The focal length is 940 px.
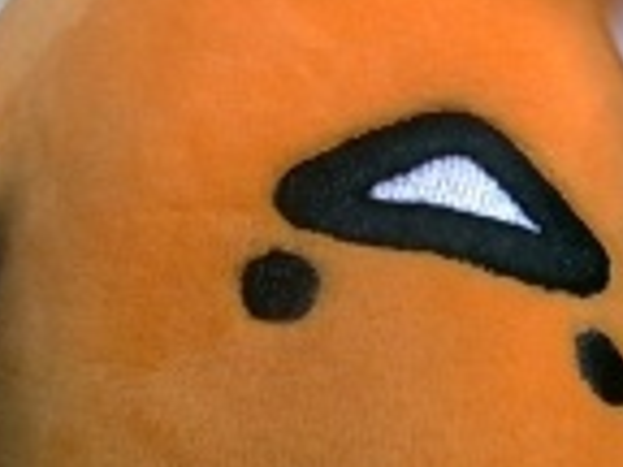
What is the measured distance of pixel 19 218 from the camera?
3.47 inches

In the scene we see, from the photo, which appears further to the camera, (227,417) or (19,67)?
(19,67)

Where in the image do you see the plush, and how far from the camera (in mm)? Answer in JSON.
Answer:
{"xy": [352, 274], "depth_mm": 77}

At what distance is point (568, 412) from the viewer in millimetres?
76

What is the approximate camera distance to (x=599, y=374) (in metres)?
0.082

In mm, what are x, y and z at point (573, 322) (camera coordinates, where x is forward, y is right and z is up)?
(81, 21, -7)

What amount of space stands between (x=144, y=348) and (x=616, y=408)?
38 millimetres

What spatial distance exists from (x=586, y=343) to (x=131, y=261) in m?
0.039

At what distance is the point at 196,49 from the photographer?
0.281ft

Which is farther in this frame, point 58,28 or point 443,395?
point 58,28

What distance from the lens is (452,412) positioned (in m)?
0.073

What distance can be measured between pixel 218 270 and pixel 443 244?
0.061 feet

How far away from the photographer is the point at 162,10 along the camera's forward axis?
0.089 metres

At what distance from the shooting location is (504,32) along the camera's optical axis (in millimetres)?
88

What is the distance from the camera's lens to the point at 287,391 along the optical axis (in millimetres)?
73

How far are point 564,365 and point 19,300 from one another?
4.7cm

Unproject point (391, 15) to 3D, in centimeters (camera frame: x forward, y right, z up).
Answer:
(8.7, 0.7, 2.1)
